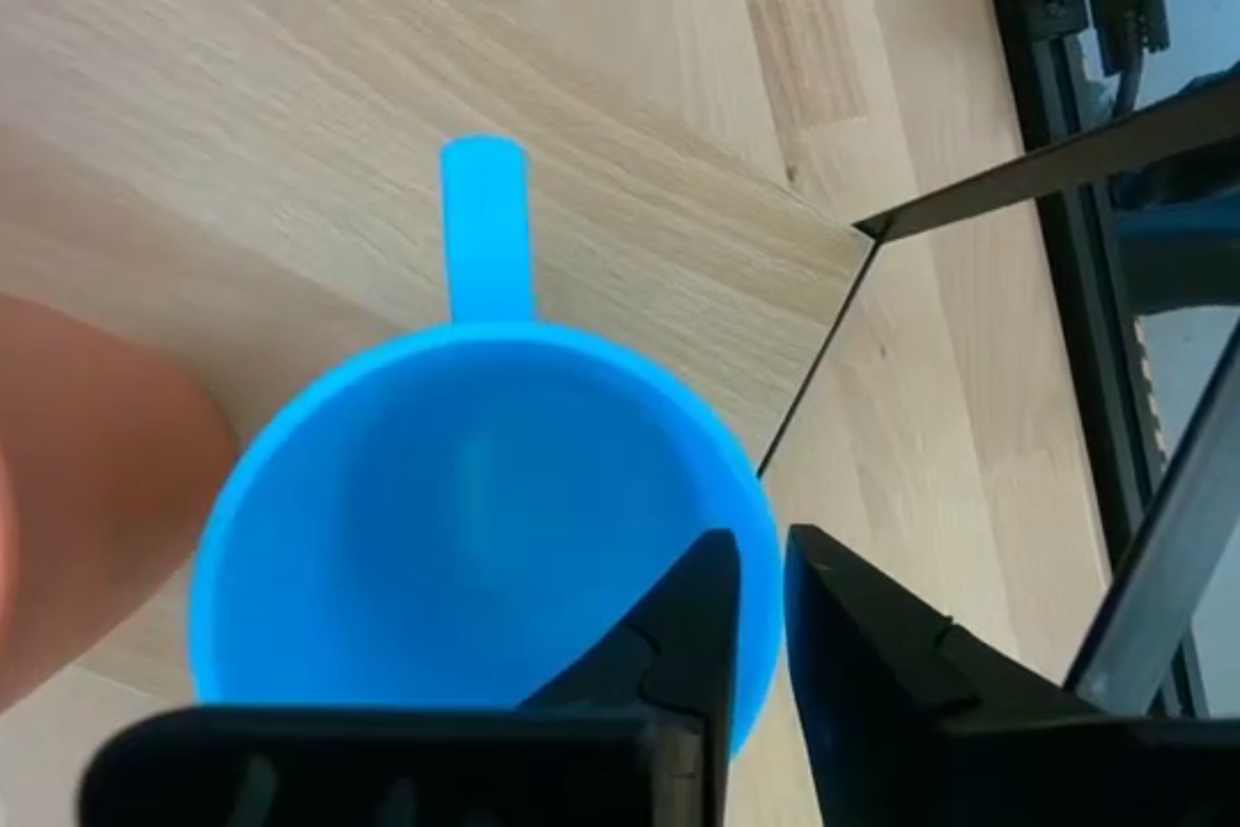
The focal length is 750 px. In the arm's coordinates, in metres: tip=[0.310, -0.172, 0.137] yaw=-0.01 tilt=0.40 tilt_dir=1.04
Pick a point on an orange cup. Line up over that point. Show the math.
Orange cup: at (86, 437)
Spot straight below the gripper: (644, 489)
Error right in the image ≈ -0.102 m
Error up in the image ≈ 0.017 m
Image right, in the arm's axes = (cos(yaw), sin(yaw)) = (cos(-0.01), sin(-0.01)) = (1.000, -0.010)
Image up, in the arm's axes = (-sin(yaw), cos(yaw)) = (0.010, 1.000)
Move = error right · image right + error up · image up = -0.102 · (1.000, -0.010) + 0.017 · (0.010, 1.000) = (-0.102, 0.018) m
New position = tip + move = (0.310, -0.172) + (-0.102, 0.018) = (0.208, -0.154) m
Length of the move = √((-0.102)² + 0.018²) = 0.104 m
Lined up already (within 0.02 m)? 0.104 ≥ 0.02, so no
